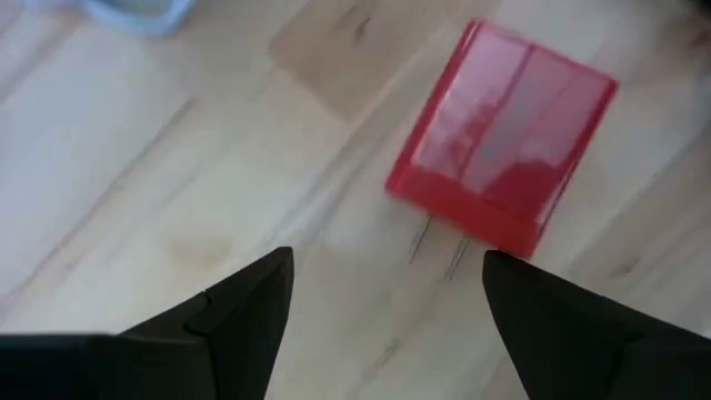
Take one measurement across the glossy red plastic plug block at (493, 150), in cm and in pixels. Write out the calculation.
Real span ≈ 4.9 cm
Endpoints: (456, 224), (545, 49)
Span in the image = sqrt((545 - 456)^2 + (224 - 49)^2) = 196 px
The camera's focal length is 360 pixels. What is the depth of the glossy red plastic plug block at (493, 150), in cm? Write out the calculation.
Depth = focal length * real span / span in the image = 360 * 4.9 / 196 = 9.0 cm
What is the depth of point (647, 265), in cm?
12.1
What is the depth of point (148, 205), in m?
0.139
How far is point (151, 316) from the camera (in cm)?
13.6
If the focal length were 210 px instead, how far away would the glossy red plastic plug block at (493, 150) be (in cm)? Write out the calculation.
Depth = focal length * real span / span in the image = 210 * 4.9 / 196 = 5.2 cm
